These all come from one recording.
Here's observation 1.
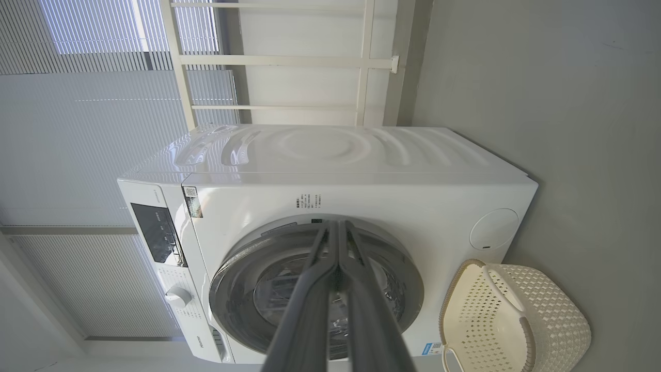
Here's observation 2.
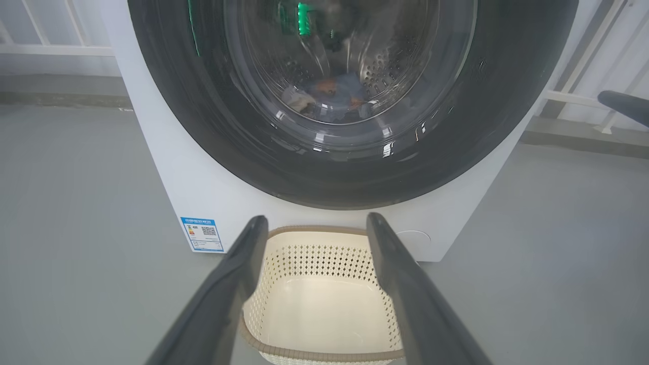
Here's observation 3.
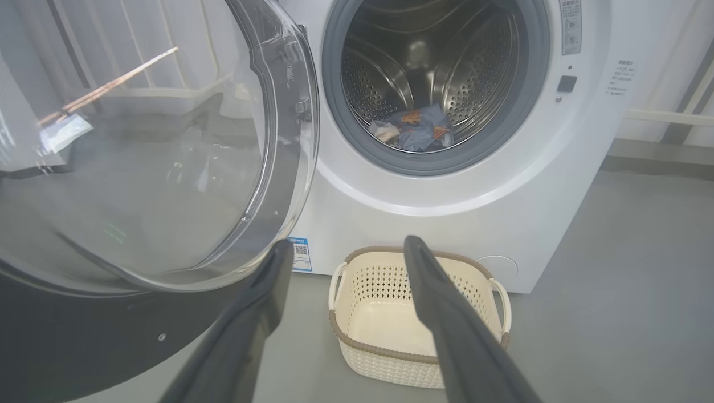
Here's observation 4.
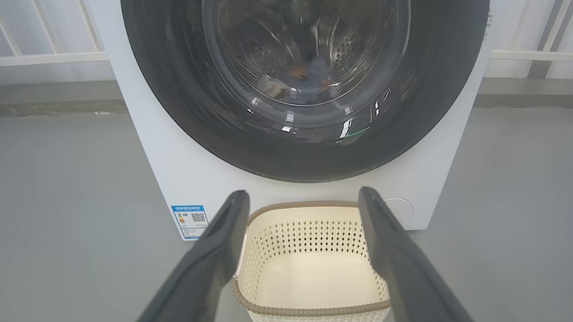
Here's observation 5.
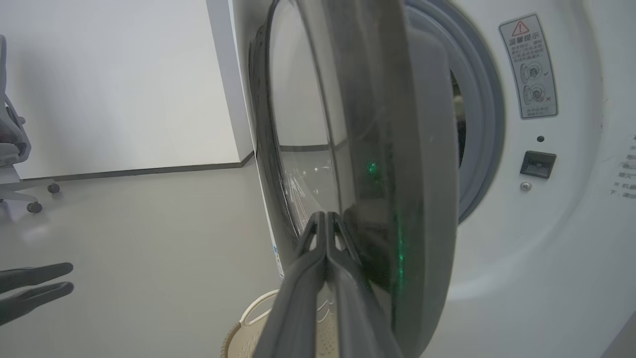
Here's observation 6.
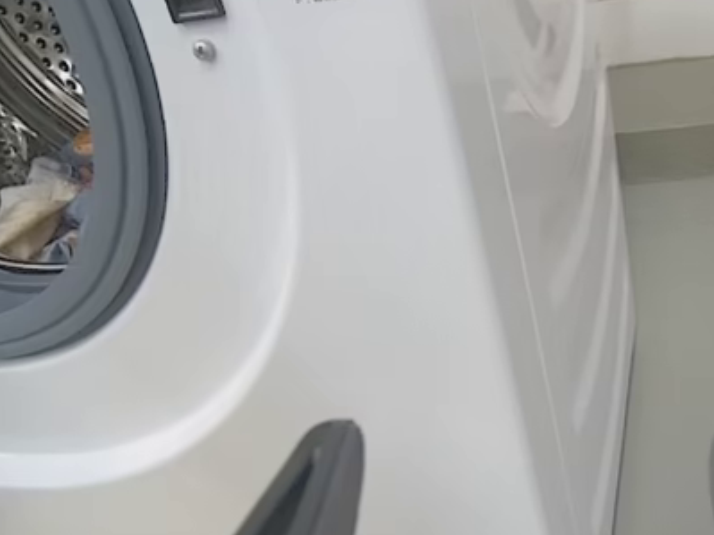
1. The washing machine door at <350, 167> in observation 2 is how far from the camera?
0.372 meters
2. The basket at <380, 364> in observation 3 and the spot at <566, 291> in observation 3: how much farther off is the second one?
0.216 meters
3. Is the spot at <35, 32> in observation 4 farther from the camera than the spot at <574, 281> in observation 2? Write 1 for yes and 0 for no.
1
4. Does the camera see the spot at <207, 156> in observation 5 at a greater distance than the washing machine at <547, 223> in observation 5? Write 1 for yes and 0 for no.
1
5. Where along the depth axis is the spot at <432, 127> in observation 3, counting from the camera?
0.585 meters
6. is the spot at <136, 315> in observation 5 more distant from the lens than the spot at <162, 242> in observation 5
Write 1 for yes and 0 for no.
0
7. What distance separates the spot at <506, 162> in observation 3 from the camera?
0.461 meters
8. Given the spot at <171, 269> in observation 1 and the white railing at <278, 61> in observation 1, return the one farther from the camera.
the white railing at <278, 61> in observation 1
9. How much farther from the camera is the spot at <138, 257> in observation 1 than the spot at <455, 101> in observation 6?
1.399 meters
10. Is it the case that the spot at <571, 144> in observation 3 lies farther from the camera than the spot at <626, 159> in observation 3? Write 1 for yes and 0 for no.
0
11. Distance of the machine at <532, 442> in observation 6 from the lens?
0.403 meters
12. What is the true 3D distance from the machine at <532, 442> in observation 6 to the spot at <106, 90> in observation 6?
0.240 meters
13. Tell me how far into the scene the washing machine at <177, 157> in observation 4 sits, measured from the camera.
0.508 meters
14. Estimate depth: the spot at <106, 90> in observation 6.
0.379 meters
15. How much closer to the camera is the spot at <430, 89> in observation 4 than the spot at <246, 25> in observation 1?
0.693 meters
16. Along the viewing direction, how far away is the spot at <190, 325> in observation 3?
0.283 meters
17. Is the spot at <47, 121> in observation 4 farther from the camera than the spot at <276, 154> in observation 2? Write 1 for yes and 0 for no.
1
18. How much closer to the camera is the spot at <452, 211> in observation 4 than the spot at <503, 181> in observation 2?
0.214 meters
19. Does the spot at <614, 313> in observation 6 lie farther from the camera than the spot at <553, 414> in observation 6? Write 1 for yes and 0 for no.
1
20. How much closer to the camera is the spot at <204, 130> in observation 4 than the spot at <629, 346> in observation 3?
0.086 meters
